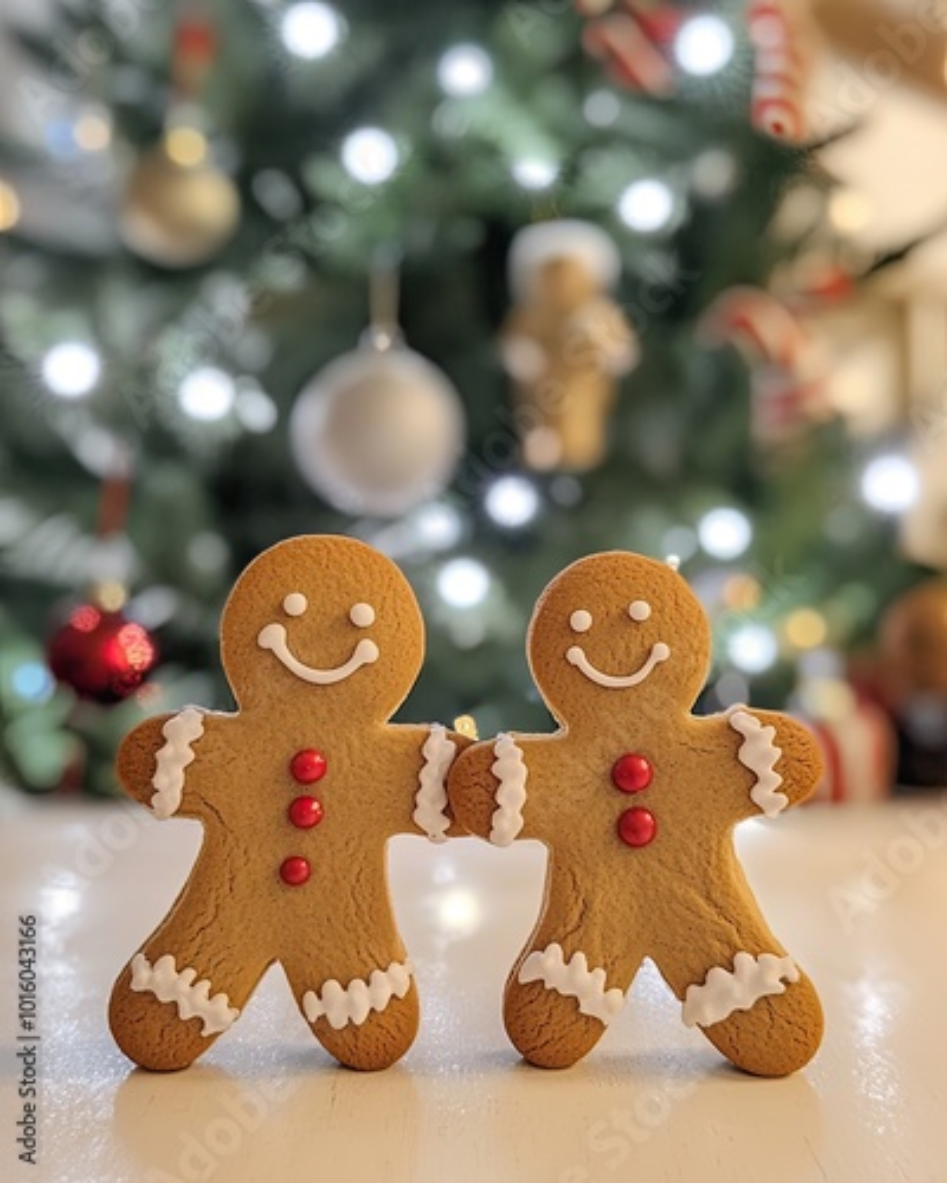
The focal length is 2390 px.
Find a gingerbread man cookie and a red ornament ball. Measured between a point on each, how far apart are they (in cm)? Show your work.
Gingerbread man cookie: pixel (290, 812), depth ≈ 55.4 cm
Red ornament ball: pixel (100, 654), depth ≈ 85.5 cm
Difference across the image ≈ 9.5 cm
Depth difference = 85.5 - 55.4 = 30.1 cm
Total distance = √(difference across the image² + depth difference²) = √(9.5² + 30.1²) = 31.6 cm
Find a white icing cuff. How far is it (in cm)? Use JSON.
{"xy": [434, 784], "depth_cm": 55.4}
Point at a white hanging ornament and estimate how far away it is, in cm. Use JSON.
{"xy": [377, 424], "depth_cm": 83.2}
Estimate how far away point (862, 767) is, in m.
0.987
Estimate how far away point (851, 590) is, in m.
0.964
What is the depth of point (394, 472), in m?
0.840
